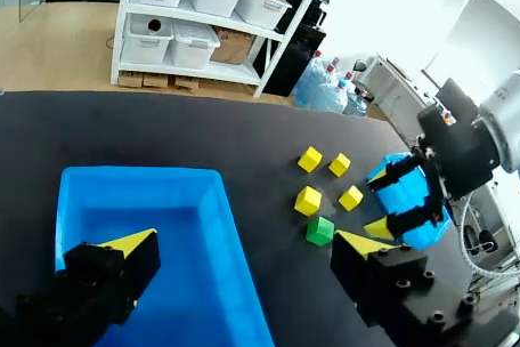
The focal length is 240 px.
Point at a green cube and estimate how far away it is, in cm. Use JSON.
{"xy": [321, 230], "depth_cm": 31.8}
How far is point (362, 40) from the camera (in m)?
2.367
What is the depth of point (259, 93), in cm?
188.1
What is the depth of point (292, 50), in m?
1.725
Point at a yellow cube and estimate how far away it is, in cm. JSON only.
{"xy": [308, 199], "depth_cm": 34.7}
